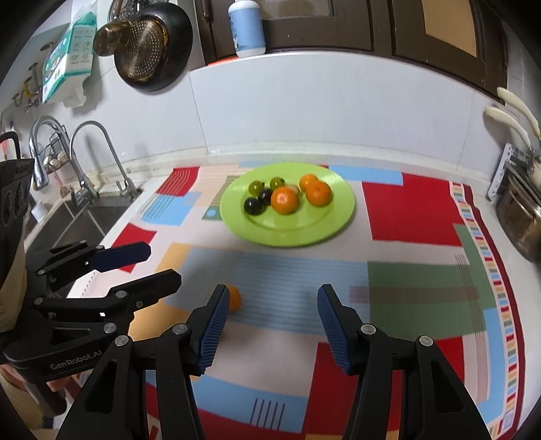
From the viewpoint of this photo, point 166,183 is 17.0 inches away.
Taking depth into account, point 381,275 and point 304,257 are 4.1 inches apart.
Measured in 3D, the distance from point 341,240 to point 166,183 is 15.6 inches.
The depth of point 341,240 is 10.9 inches.
